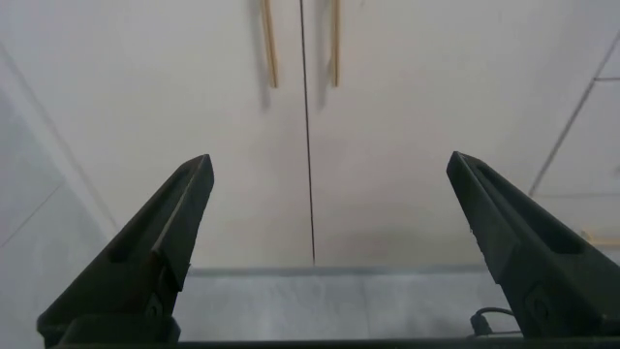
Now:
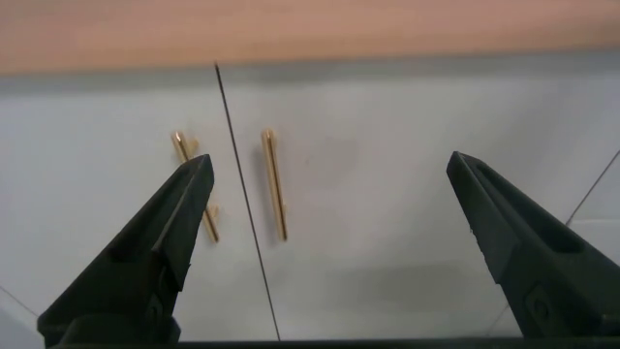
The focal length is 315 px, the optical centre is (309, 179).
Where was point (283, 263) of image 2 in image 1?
[320, 184]
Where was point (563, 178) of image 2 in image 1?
[533, 111]
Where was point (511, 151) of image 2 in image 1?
[494, 86]
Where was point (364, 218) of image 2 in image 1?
[386, 142]
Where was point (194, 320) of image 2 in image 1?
[240, 242]
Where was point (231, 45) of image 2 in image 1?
out of view
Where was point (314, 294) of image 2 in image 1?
[341, 218]
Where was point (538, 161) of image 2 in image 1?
[513, 95]
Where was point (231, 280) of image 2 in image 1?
[277, 200]
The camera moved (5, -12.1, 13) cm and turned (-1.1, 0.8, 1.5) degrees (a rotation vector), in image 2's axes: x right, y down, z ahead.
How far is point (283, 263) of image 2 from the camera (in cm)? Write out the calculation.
Match in image 1: (320, 184)
Lens distortion: small
With the camera's turn undone = (320, 184) rotated by (1.1, -0.8, -1.5) degrees = (316, 178)
Shift in y = 178 - 263 = -85 px
Pixels from centre = 178 - 179 = -1 px
Depth = (focal length * move down - pixels from centre * move ahead) / shift = (315 * (-12.1) - (-1) * 13) / (-85) = (-3811.5 - (-13)) / (-85) = -3798.5 / (-85) = 44.7 cm
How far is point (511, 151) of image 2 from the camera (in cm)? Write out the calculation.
Match in image 1: (494, 86)
Lens distortion: small
With the camera's turn undone = (494, 86) rotated by (1.1, -0.8, -1.5) degrees = (487, 75)
Shift in y = 75 - 151 = -76 px
Pixels from centre = 75 - 179 = -104 px
Depth = (focal length * move down - pixels from centre * move ahead) / shift = (315 * (-12.1) - (-104) * 13) / (-76) = (-3811.5 - (-1352)) / (-76) = -2459.5 / (-76) = 32.4 cm
